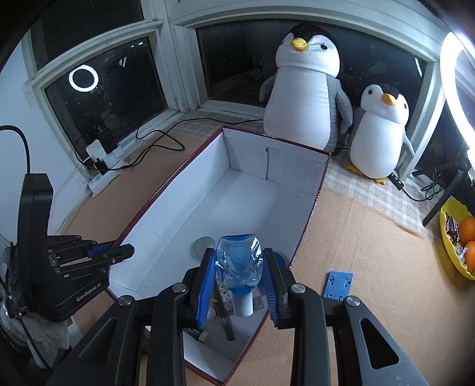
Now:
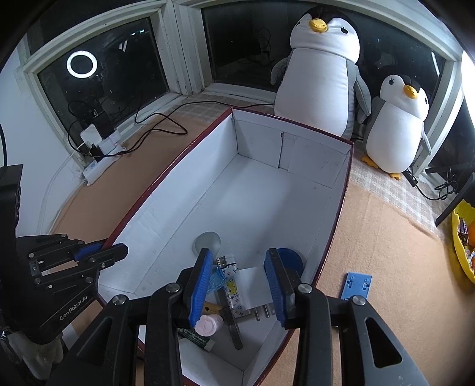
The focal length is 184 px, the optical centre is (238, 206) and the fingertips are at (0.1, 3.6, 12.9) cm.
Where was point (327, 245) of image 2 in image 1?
[297, 244]
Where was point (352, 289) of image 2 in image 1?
[334, 286]
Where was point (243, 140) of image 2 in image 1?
[234, 155]
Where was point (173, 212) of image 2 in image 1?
[172, 219]
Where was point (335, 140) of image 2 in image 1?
[313, 152]
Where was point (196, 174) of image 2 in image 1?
[192, 186]
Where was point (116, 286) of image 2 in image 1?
[122, 284]
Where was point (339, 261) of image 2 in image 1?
[321, 261]
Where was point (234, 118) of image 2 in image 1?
[225, 136]
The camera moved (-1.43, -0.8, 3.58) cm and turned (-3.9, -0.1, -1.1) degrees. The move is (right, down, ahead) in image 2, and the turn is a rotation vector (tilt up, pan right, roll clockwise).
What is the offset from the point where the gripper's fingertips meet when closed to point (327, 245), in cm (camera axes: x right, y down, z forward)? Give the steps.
In image 1: (297, 244)
Lens distortion: too large to triangulate
Depth ≈ 13.3 cm
Right of the camera ≈ 7.2 cm
Down from the camera ≈ 3.1 cm
Offset = (right, down, depth) - fingertips = (7.2, 3.1, 13.3) - (0.1, 3.6, 12.9) = (7.1, -0.5, 0.4) cm
If I closed now, would that point be between the fingertips? no
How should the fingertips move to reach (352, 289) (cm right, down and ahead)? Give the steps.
In image 1: (334, 286)
Lens distortion: too large to triangulate
Depth ≈ 18.5 cm
Right of the camera ≈ 14.8 cm
Down from the camera ≈ 10.8 cm
Offset = (right, down, depth) - fingertips = (14.8, 10.8, 18.5) - (0.1, 3.6, 12.9) = (14.7, 7.2, 5.6) cm
If I closed now, would that point be between the fingertips? no
